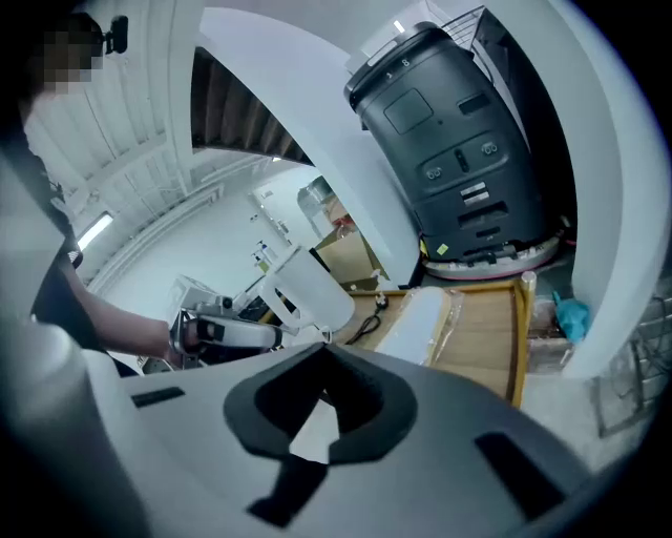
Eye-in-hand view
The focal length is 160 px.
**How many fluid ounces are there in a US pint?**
16 fluid ounces

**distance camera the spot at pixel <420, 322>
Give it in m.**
roughly 0.262 m

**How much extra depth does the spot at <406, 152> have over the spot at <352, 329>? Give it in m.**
roughly 0.090 m

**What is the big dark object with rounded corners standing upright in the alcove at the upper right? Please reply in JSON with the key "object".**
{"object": "large hard plastic case"}

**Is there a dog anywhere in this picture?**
No, there's no dog.

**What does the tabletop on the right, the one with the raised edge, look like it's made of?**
It seems to be made of wood.

